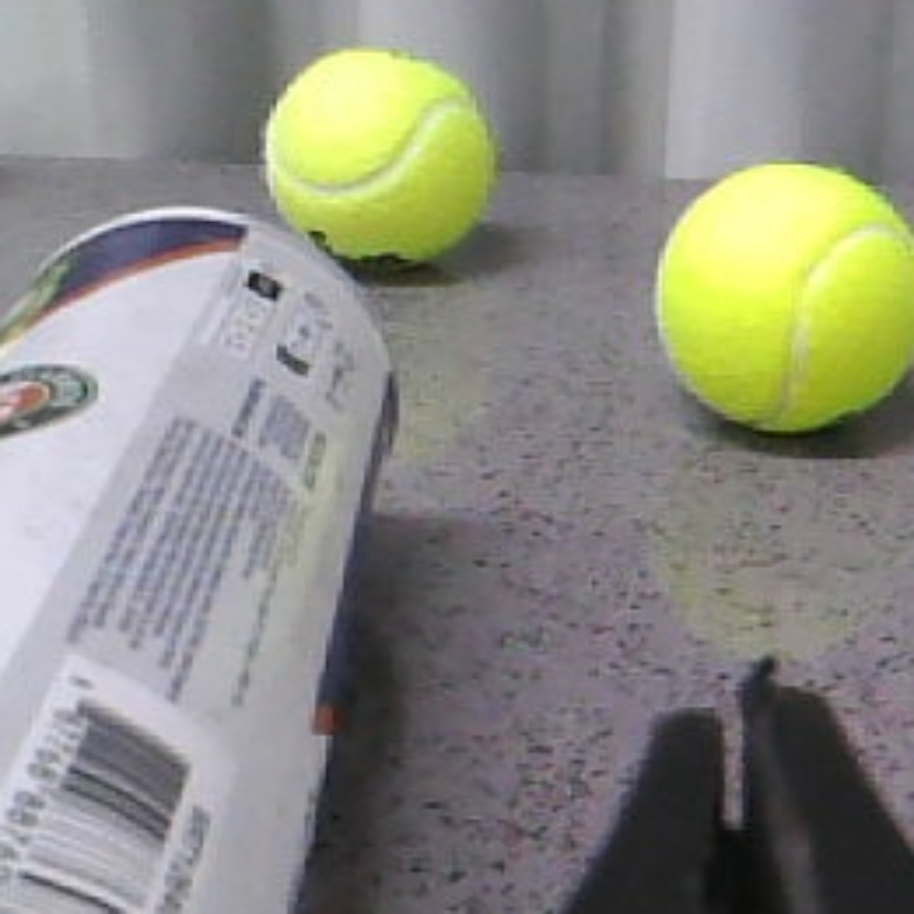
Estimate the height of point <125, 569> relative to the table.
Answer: 6.9 cm
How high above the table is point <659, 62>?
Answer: 4.0 cm
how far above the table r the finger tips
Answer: 10.2 cm
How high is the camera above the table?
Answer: 17.4 cm
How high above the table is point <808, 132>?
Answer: 1.8 cm
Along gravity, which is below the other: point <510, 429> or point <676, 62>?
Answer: point <510, 429>
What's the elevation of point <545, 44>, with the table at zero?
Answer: 4.5 cm
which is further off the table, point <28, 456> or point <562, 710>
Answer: point <28, 456>
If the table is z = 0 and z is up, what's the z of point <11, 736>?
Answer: 6.9 cm
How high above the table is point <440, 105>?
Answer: 5.2 cm
